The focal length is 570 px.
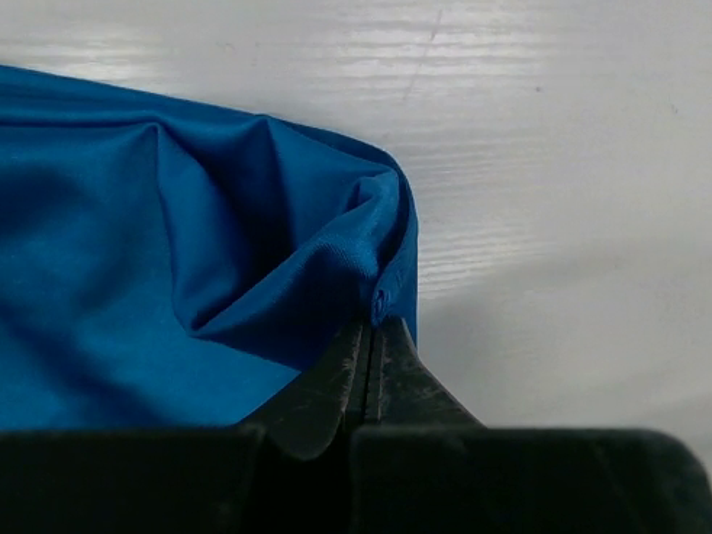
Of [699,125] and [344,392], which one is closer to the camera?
[344,392]

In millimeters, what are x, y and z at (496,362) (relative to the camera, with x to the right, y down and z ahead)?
(59, 40, 234)

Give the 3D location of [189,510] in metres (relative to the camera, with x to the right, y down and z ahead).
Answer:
(-0.009, 0.014, 0.032)

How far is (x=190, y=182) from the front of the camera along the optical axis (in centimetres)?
17.8

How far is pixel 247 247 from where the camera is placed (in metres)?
0.189

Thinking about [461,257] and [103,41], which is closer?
[103,41]

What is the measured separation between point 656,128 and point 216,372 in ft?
0.630

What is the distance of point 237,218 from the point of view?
0.613 feet

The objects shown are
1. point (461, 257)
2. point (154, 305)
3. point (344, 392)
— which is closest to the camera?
point (344, 392)

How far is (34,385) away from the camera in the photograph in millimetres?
193

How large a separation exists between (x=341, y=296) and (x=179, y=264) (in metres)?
0.059

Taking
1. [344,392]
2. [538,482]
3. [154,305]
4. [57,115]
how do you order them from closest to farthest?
[538,482]
[344,392]
[57,115]
[154,305]

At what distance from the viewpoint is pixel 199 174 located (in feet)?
0.585

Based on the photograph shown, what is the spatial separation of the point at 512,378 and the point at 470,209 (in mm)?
78

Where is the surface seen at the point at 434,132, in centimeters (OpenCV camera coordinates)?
(2.8, -4.7, 19.8)

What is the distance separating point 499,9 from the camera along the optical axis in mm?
190

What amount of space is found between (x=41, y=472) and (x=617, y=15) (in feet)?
0.739

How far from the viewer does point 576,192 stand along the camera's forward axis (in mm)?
217

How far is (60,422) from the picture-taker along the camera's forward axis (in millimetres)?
199

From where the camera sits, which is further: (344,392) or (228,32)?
(228,32)

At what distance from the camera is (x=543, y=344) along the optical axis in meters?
0.236

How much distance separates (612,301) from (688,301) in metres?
0.041

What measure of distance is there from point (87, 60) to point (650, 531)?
185 millimetres
